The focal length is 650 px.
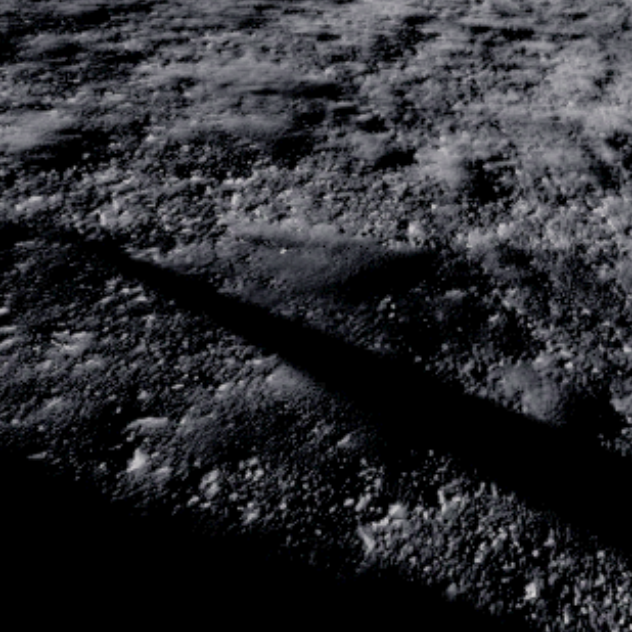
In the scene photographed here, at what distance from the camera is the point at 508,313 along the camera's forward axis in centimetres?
493

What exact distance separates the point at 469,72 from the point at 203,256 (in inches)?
281

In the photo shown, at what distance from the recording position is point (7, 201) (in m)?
5.34

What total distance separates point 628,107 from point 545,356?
8.20 metres

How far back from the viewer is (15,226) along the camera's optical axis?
5.10 m

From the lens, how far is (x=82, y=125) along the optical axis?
6.56 meters

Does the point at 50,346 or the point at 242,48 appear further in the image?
the point at 242,48

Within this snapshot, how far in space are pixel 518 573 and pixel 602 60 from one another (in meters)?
12.6

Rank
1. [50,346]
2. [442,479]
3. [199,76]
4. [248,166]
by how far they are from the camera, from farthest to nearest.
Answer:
1. [199,76]
2. [248,166]
3. [50,346]
4. [442,479]

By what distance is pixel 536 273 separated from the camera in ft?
18.6

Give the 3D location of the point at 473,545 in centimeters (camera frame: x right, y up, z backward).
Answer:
(72, -103, -298)

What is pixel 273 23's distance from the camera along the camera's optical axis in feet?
33.5

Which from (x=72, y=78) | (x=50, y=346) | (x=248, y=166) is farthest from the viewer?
(x=72, y=78)

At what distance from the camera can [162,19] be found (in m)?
9.51

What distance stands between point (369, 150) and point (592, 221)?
2.63 meters

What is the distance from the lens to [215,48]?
8.98m

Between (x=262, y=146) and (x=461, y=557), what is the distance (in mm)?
5001

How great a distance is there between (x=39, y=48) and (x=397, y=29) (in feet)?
19.8

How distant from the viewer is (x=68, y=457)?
3221mm

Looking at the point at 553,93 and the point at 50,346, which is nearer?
the point at 50,346

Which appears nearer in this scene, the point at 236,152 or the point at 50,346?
the point at 50,346

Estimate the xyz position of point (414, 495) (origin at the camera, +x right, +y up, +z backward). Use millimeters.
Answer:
(488, -856, -3201)

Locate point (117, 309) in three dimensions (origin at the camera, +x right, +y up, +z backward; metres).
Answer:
(-1.18, 0.06, -4.31)
